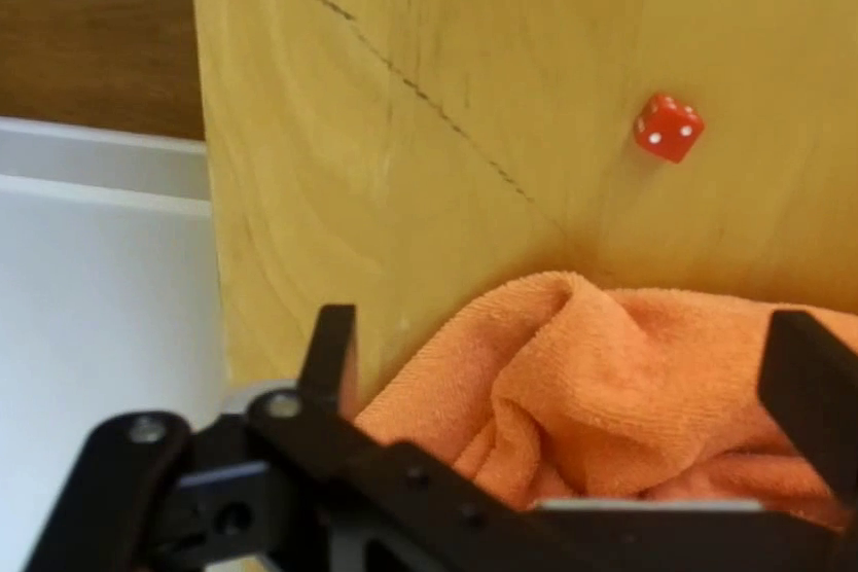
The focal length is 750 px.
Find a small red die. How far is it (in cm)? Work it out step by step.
Location: (668, 129)
Edges: (641, 111), (692, 145)
Span in pixels = √((692 - 641)² + (145 - 111)²) = 61 px
True span ≈ 1.9 cm
Depth = focal length · true span / span in pixels = 750 · 1.9 / 61 = 23.4 cm
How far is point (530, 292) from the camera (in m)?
0.270
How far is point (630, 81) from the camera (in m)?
0.245
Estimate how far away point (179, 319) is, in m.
0.846
